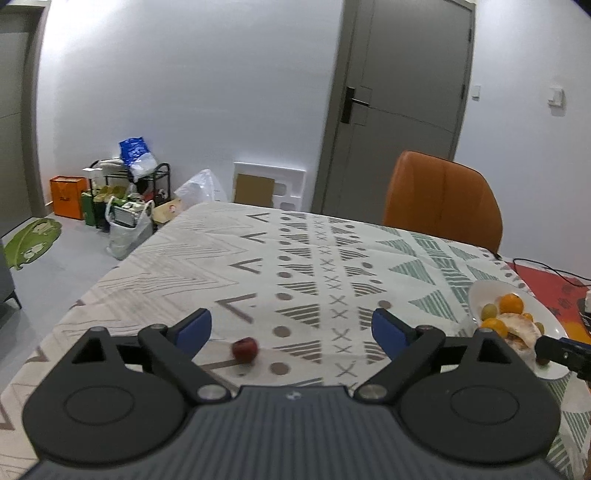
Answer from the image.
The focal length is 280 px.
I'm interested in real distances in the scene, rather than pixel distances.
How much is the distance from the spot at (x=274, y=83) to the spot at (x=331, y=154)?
1.9 ft
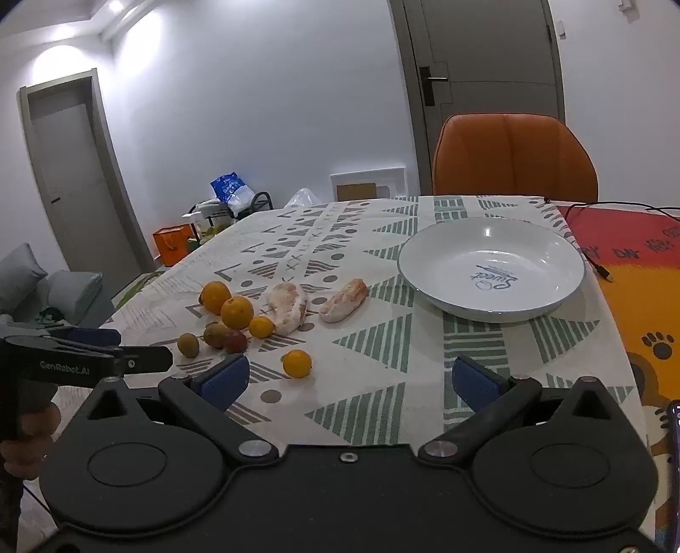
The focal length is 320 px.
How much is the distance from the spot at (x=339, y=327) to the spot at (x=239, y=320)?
0.4 ft
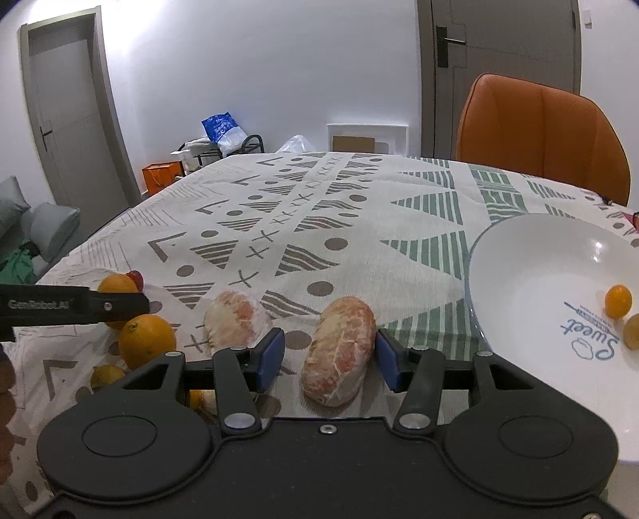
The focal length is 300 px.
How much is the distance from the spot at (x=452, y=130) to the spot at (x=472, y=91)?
3.2 ft
